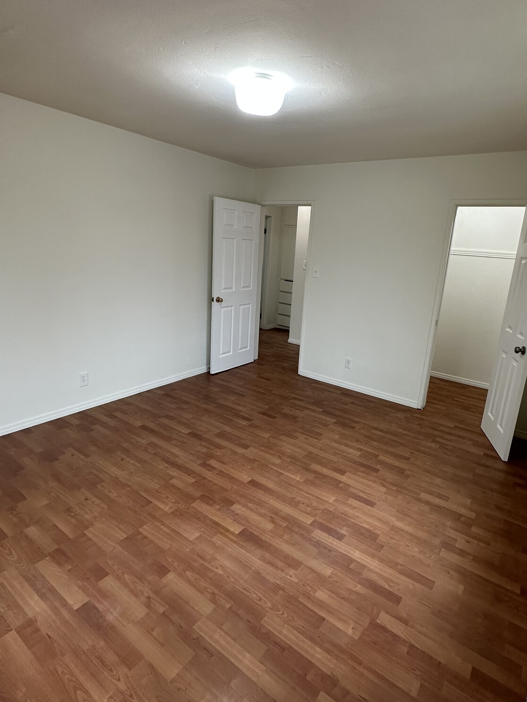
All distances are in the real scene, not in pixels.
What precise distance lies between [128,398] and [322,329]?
218 cm

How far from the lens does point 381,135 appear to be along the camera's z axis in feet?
8.91

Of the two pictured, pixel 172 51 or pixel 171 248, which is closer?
pixel 172 51

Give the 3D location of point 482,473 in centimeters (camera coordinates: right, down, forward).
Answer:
(165, 91, 274)

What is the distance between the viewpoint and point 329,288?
4119 mm

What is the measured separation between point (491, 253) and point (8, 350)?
4.82m

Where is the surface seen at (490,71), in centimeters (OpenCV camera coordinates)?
(104, -128, 160)

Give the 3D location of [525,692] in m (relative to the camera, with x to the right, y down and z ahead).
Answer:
(0.98, 1.27, 1.39)

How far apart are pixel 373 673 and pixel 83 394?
117 inches

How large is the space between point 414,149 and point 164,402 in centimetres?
320

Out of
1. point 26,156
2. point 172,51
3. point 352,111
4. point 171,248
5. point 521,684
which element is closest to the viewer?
point 521,684

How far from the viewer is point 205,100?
7.52 ft

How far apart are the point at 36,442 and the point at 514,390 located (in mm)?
3614

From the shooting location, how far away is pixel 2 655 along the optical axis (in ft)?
5.01

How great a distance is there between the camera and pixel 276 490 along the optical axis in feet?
8.17

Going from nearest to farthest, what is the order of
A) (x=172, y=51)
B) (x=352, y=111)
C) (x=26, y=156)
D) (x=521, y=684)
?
(x=521, y=684), (x=172, y=51), (x=352, y=111), (x=26, y=156)

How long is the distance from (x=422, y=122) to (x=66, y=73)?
214cm

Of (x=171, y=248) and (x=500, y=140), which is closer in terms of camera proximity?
(x=500, y=140)

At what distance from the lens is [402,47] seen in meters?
1.47

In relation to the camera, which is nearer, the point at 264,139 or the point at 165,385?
the point at 264,139

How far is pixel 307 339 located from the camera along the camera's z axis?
14.6 ft

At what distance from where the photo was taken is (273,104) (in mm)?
1917

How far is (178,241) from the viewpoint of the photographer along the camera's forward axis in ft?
12.7
